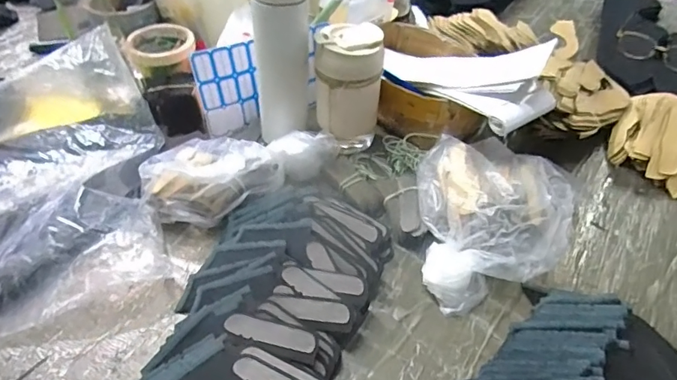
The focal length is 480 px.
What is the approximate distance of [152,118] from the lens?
0.617 metres

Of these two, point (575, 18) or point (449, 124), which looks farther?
point (575, 18)

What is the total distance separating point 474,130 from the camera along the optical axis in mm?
663

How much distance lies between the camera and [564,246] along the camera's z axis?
500 millimetres

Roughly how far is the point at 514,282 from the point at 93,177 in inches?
18.88

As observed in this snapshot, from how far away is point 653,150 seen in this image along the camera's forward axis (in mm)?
603

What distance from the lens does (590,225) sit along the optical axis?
0.557 meters

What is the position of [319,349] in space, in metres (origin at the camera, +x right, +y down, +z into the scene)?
(-0.017, 0.141, 0.425)

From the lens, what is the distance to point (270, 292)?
0.465 meters

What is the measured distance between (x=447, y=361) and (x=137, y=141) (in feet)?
1.450

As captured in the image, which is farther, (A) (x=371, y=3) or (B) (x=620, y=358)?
(A) (x=371, y=3)

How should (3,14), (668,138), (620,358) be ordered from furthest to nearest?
(3,14) > (668,138) > (620,358)

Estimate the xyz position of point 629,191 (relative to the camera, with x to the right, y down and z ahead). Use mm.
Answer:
(363, 2, 601)

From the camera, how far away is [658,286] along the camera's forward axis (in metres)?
0.501

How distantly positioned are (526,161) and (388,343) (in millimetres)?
264

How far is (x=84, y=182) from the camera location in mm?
537

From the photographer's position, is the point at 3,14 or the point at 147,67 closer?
the point at 147,67

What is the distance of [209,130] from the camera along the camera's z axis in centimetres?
65.2

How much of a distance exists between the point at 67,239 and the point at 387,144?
390 mm

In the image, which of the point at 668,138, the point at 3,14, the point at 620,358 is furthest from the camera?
the point at 3,14

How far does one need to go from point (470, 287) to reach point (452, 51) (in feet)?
1.164

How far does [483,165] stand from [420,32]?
10.50 inches

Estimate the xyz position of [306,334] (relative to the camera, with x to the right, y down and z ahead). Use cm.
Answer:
(-2.9, 12.9, 42.9)
